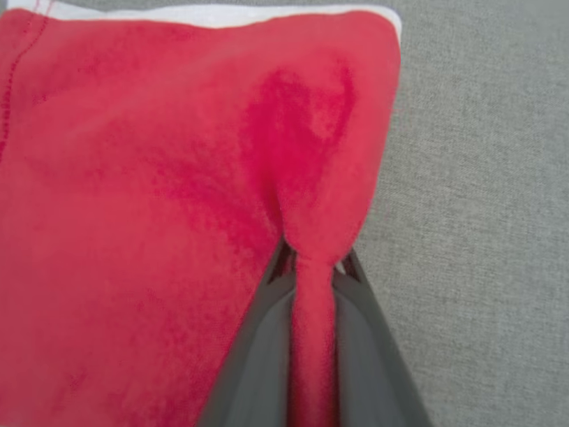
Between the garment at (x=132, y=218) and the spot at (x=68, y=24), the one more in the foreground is the garment at (x=132, y=218).
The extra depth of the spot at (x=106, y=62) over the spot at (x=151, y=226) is 0.028 m.
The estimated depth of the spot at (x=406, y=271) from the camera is 0.155 m.
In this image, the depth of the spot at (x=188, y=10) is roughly 0.189 m.
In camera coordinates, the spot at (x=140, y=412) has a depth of 0.133 m.
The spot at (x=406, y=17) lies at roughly 0.198 m from the camera.
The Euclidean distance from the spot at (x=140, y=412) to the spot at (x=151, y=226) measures 0.070 m.
